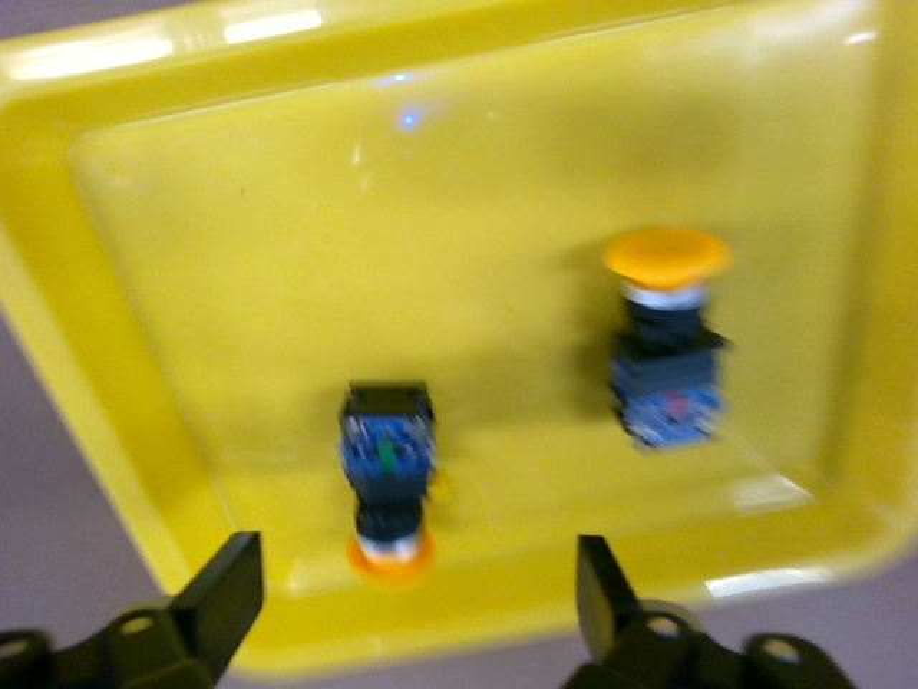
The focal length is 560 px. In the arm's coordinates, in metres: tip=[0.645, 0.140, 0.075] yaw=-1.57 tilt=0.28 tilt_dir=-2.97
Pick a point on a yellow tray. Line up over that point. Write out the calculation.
Yellow tray: at (268, 201)
Where the gripper would land: (426, 451)
Error right in the image ≈ -0.053 m
Error up in the image ≈ 0.091 m
Image right, in the arm's axes = (cos(yaw), sin(yaw)) = (cos(-1.57), sin(-1.57)) = (0.001, -1.000)
Image up, in the arm's axes = (-sin(yaw), cos(yaw)) = (1.000, 0.001)
Move = error right × image right + error up × image up = -0.053 × (0.001, -1.000) + 0.091 × (1.000, 0.001) = (0.091, 0.053) m
Goal = tip + move = (0.645, 0.140) + (0.091, 0.053) = (0.736, 0.193) m
Length of the move = √(0.091² + 0.053²) = 0.105 m
Already lined up (within 0.02 m)? 0.105 ≥ 0.02, so no
